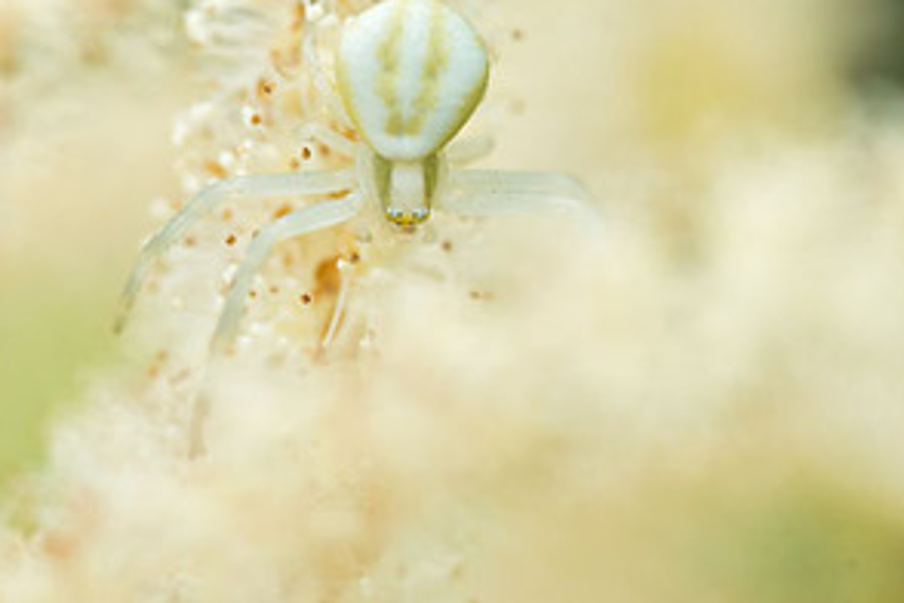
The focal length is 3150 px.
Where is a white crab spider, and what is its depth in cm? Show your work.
Position in the image: (388, 155)
Edges: (118, 327), (487, 81)
Apparent size = √((487 − 118)² + (327 − 81)²) = 443 px
Physical size ≈ 1.7 cm
Distance = focal length × physical size / apparent size = 3150 × 1.7 / 443 = 12.1 cm
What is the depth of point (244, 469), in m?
0.12
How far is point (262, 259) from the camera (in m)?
0.12
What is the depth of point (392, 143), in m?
0.12
